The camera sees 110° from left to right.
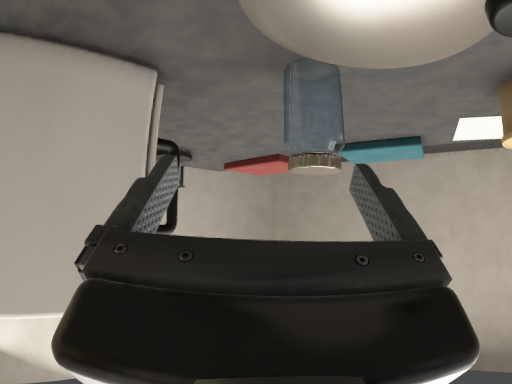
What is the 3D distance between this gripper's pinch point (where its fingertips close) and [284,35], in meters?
0.09

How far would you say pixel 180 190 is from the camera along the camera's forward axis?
425.9 centimetres

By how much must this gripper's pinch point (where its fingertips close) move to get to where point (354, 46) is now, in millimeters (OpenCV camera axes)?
(64, -91, -2)

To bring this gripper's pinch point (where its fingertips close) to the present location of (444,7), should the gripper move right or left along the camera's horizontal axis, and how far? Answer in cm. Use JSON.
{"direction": "right", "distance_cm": 10.4}

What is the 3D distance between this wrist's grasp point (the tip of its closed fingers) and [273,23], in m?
0.10

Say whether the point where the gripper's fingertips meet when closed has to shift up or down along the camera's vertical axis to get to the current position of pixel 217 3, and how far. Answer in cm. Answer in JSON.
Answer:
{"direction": "up", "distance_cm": 16.5}

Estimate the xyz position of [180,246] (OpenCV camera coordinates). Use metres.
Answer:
(-0.022, 0.016, 0.074)

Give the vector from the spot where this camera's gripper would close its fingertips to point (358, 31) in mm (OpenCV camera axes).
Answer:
(61, -93, -20)

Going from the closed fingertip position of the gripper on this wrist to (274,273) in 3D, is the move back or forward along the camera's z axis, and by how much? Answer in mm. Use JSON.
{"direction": "back", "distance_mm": 96}

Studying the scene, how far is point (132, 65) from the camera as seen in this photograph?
0.947 ft

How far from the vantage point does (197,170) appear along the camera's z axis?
4.52 meters

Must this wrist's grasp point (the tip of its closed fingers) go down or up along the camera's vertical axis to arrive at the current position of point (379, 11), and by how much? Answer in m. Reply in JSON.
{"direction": "up", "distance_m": 0.095}

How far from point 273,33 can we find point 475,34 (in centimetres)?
14.2

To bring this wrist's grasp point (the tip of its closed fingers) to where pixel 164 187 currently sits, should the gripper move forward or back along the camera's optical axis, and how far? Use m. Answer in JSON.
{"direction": "back", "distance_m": 0.025}

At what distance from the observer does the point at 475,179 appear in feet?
10.13

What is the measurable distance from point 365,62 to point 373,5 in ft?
0.22

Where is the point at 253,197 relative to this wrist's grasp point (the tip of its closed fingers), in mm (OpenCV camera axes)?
(-58, 126, 5325)

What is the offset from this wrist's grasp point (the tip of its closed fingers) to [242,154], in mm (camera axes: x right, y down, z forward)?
(-51, -113, 716)

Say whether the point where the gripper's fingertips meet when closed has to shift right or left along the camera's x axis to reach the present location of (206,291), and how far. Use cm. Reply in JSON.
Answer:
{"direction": "left", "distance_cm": 1.9}

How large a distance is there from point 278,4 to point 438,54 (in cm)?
12.6
